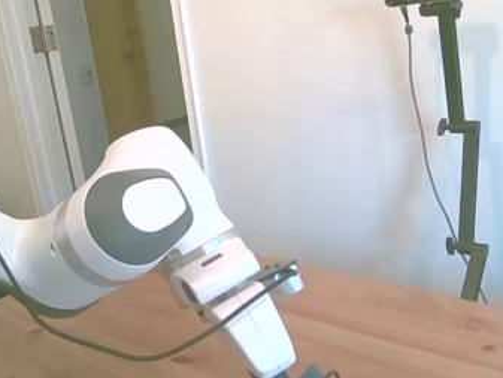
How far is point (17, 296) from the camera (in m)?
0.547
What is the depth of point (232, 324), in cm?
49.0
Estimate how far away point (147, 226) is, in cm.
48.7
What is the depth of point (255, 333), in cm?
48.9
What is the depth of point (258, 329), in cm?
49.0
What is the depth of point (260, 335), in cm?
48.9
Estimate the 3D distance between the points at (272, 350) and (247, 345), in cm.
2.2
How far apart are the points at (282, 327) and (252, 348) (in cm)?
3.1
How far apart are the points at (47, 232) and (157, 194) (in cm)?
10.5
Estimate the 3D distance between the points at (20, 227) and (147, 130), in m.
0.151
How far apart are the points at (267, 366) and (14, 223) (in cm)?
26.8
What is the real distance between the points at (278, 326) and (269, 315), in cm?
1.1
